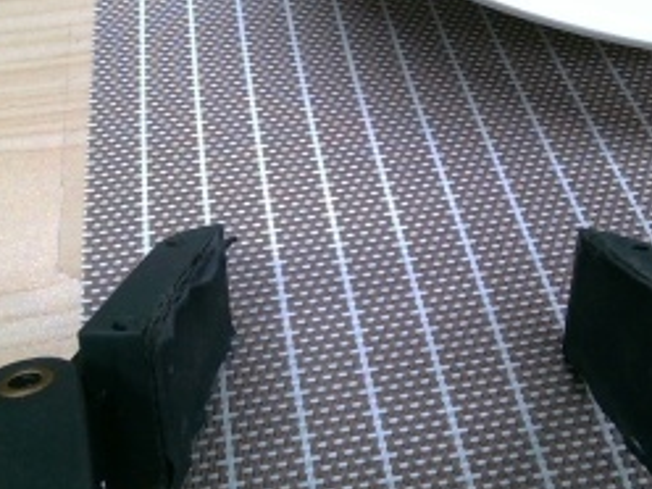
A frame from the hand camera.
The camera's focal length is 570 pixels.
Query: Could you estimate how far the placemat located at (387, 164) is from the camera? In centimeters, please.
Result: 12.7 cm
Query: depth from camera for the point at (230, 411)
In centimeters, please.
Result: 10.1 cm
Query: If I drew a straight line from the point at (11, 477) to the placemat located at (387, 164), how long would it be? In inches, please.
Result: 3.7 in
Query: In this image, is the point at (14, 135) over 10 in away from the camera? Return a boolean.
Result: false
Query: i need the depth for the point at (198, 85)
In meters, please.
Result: 0.141 m
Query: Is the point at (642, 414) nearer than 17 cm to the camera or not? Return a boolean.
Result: true
